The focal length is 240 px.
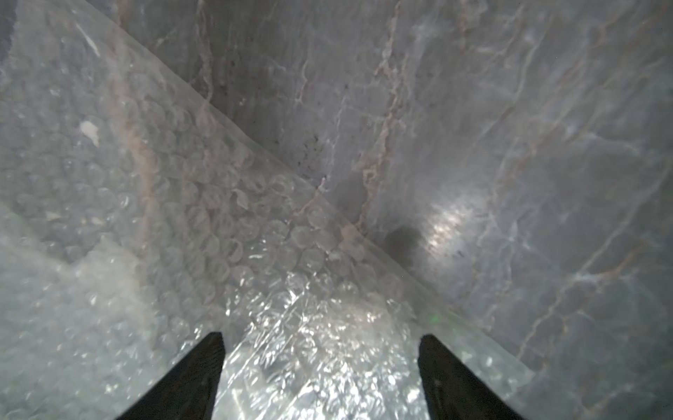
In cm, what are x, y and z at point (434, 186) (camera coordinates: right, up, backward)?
(4.1, 0.9, -9.0)

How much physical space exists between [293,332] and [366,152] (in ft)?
0.273

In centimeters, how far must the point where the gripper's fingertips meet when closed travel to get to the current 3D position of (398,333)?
3.3

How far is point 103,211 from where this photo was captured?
10.7 cm

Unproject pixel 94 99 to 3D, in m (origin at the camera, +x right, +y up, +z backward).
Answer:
(-0.095, 0.043, -0.097)

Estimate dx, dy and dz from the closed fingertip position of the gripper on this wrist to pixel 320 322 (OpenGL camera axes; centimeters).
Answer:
(-0.4, 0.3, -1.3)

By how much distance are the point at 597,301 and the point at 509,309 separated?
3.2 centimetres

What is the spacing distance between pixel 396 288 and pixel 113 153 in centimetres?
13.3

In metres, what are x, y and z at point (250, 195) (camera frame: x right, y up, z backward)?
(-0.032, 0.006, -0.099)

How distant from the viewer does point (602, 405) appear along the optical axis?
0.105 meters

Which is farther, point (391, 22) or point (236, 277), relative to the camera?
point (236, 277)

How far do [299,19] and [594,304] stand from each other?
15.3cm

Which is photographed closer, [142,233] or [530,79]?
[530,79]

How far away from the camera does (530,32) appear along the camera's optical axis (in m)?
0.077

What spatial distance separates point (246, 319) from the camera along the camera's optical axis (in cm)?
11.2

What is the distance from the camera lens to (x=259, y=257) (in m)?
0.105

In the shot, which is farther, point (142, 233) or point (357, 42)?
point (142, 233)

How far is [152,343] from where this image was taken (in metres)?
0.121

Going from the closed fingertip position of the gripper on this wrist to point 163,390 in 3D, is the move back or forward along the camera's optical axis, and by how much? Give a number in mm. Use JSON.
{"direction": "back", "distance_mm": 30}

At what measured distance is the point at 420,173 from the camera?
9.0cm

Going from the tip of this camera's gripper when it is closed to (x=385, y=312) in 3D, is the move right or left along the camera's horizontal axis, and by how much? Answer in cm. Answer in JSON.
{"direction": "right", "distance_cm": 2.5}

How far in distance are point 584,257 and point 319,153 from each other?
0.109 metres

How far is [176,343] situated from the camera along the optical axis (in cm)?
12.0

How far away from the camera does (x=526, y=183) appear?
87 mm

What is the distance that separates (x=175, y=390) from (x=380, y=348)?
0.263 feet
